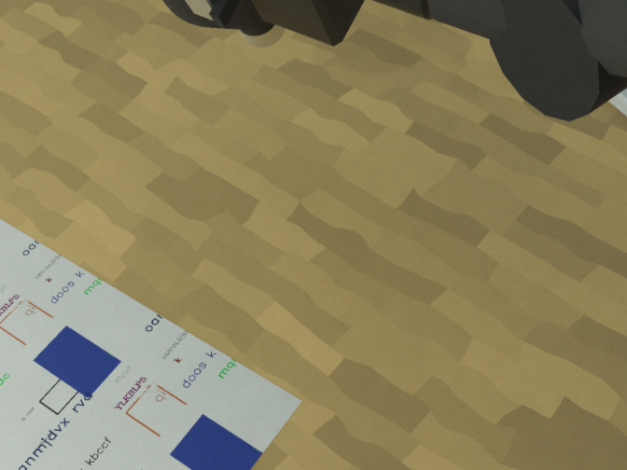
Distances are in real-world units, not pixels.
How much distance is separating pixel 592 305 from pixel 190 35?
38.0 centimetres

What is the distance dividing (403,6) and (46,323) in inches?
11.85

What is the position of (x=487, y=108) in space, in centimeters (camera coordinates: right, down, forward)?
(12.2, -8.8, 61.9)

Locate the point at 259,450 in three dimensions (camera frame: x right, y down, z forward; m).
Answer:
(-0.029, 0.118, 0.486)

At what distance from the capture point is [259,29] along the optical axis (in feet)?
1.89

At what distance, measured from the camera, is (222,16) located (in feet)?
1.39

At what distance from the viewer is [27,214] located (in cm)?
61.3

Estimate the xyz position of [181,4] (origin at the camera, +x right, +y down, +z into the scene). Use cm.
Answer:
(-7.4, -13.0, 50.0)

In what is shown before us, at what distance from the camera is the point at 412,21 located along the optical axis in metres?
0.68

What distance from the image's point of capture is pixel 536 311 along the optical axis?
0.52 meters

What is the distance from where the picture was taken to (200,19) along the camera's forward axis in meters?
0.51

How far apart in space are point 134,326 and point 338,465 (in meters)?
0.16

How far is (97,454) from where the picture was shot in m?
0.50

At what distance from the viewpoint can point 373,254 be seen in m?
0.56

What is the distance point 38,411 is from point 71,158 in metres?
0.20

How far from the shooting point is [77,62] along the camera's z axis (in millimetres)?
704
